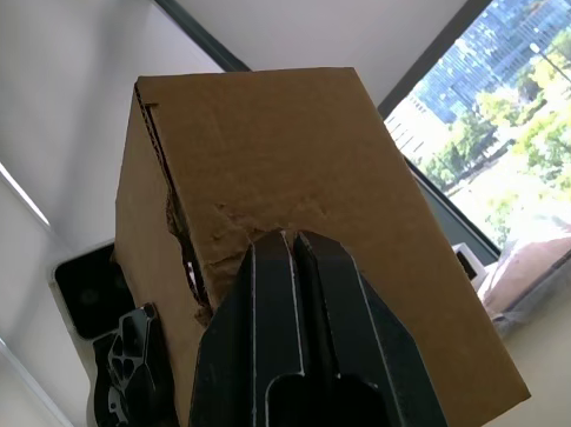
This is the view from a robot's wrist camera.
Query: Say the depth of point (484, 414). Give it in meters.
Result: 0.111 meters
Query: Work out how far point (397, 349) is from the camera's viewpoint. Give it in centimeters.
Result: 6.7 centimeters
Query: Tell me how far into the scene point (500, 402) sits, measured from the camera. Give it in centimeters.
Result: 11.3 centimeters
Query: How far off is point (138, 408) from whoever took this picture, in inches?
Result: 6.4 inches
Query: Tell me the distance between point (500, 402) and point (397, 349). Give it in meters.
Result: 0.064 meters
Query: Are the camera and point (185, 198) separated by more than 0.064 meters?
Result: yes
